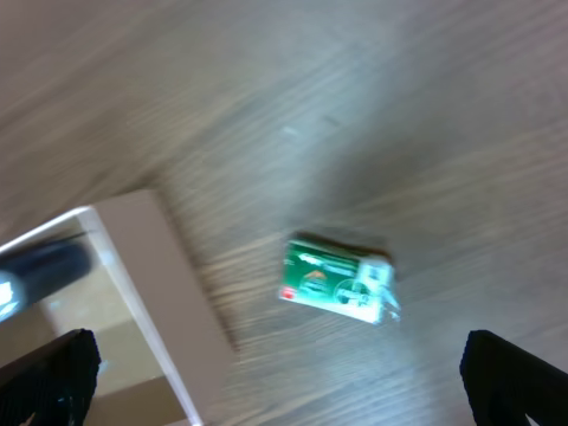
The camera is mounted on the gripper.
- range to the green-and-white Dettol packet near x=337, y=278 from gripper tips (centimeters): 23.1
